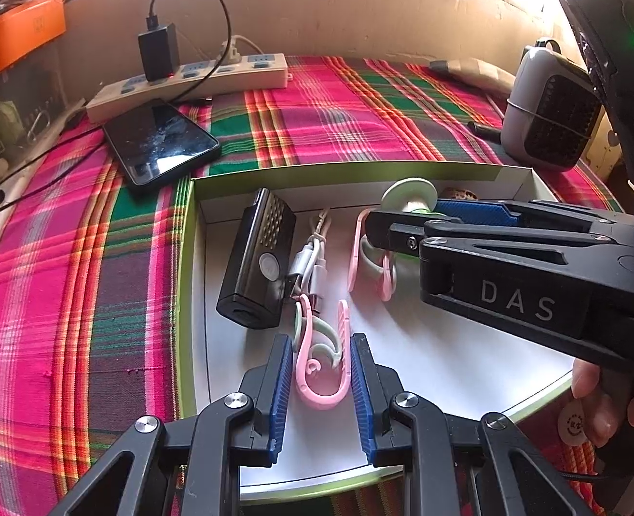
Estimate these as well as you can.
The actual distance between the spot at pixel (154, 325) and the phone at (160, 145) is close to 155 mm.
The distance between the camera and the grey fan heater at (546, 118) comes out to 202 mm.
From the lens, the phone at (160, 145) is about 209 mm away.
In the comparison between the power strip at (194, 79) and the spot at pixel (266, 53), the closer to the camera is the power strip at (194, 79).
